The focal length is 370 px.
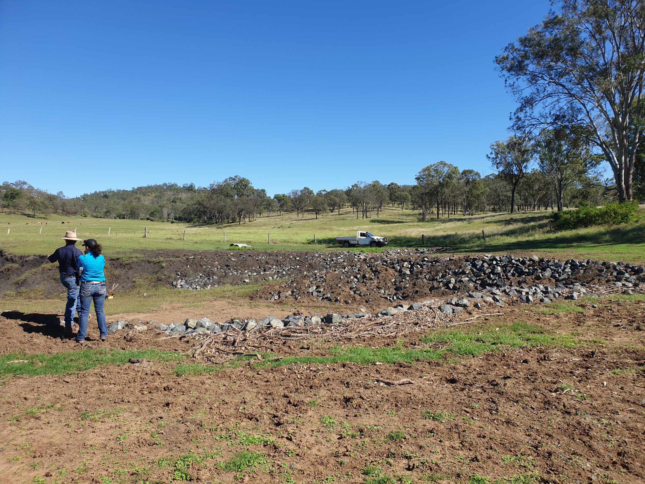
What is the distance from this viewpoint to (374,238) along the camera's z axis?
35.8m

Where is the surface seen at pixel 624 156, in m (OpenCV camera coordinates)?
(24.19, -6.87, 29.33)

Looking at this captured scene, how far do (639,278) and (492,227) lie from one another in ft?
107

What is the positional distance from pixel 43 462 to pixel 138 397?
5.16 ft

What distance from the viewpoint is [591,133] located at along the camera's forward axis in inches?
1227

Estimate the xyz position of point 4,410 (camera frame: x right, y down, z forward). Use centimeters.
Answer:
(-430, 228, 495)

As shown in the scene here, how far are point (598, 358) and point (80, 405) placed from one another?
8.10 meters

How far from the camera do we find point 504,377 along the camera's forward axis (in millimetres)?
5625

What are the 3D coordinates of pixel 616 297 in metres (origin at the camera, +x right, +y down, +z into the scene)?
(8.33, 1.57, 10.38)

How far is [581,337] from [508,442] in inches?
180

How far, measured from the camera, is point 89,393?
5508mm

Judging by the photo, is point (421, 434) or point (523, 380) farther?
point (523, 380)

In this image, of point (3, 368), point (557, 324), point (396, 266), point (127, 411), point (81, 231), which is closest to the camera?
point (127, 411)

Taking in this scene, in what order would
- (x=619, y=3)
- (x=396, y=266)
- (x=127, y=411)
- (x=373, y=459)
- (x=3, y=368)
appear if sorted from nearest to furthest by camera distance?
1. (x=373, y=459)
2. (x=127, y=411)
3. (x=3, y=368)
4. (x=396, y=266)
5. (x=619, y=3)

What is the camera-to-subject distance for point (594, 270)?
13438 millimetres

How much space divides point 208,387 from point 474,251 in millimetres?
24199

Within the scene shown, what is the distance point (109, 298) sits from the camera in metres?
16.4

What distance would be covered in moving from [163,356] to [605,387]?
24.3 ft

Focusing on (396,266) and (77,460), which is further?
(396,266)

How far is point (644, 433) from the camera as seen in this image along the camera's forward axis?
401cm

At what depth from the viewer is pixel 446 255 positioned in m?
24.3

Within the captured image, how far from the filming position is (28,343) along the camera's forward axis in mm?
7531

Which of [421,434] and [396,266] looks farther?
[396,266]
